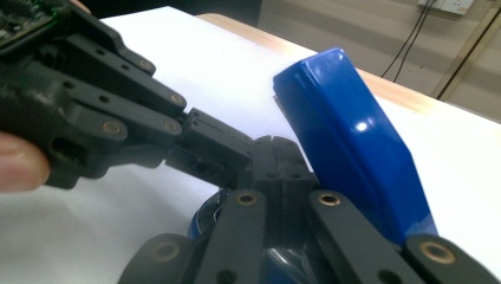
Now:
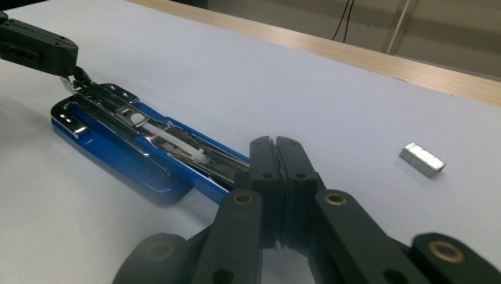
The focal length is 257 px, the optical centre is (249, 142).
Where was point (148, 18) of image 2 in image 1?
[250, 53]
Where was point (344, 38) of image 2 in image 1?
[395, 78]
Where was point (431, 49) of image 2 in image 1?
[490, 101]
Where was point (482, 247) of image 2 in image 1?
out of view
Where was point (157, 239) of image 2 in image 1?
on the gripper
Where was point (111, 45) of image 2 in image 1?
[221, 89]
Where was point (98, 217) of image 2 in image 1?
out of view
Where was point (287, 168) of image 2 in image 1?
on the gripper
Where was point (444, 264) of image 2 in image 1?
on the gripper
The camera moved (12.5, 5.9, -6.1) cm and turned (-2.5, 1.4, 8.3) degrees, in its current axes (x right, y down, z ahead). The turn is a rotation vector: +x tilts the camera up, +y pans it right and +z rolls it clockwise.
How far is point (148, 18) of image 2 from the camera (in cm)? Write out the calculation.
Match in image 1: (250, 53)
Lens distortion: small
With the camera's turn undone = (250, 53) rotated by (2.5, -1.4, -8.3) degrees = (230, 41)
Shift in x = 230 - 148 = 82 px
Pixels from centre = 230 - 249 = -19 px
Depth = (focal length * move right - pixels from centre * move ahead) / shift = (257 * 12.5 - (-19) * (-6.1)) / 82 = (3212.5 - 115.9) / 82 = 3096.6 / 82 = 37.8 cm
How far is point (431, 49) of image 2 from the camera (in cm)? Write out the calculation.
Match in image 1: (490, 101)
Lens distortion: small
With the camera's turn undone = (490, 101) rotated by (2.5, -1.4, -8.3) degrees = (472, 57)
Shift in x = 472 - 431 = 41 px
Pixels from centre = 472 - 249 = 223 px
Depth = (focal length * move right - pixels from centre * move ahead) / shift = (257 * 12.5 - 223 * (-6.1)) / 41 = (3212.5 - (-1360.3)) / 41 = 4572.8 / 41 = 111.5 cm
